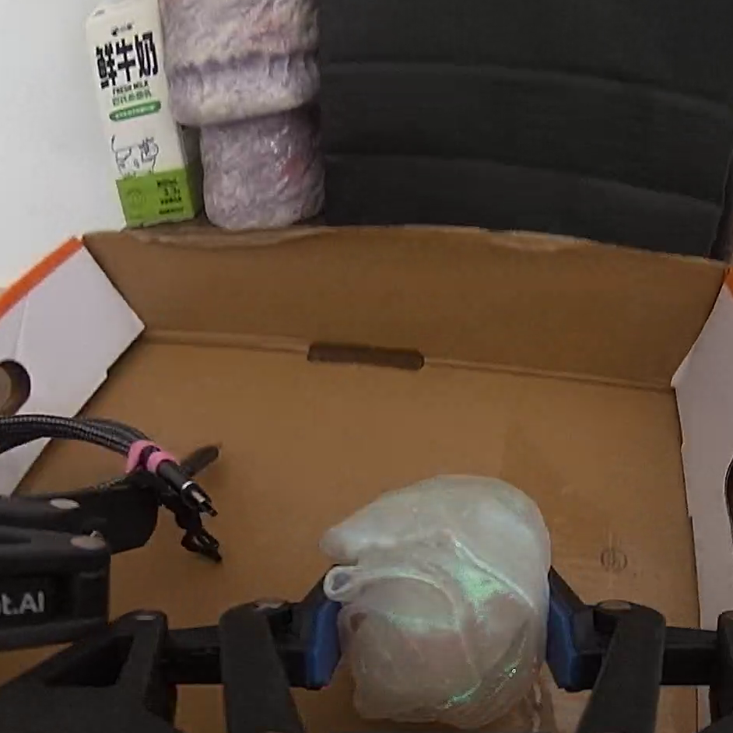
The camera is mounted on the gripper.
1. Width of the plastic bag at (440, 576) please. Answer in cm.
That'd be about 4.2 cm.
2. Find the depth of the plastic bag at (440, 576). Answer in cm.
It's about 11.4 cm away.
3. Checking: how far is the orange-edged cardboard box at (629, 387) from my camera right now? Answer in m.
Maybe 0.261 m.
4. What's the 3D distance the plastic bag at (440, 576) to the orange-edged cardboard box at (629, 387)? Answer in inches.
Best guess: 7.0 in.
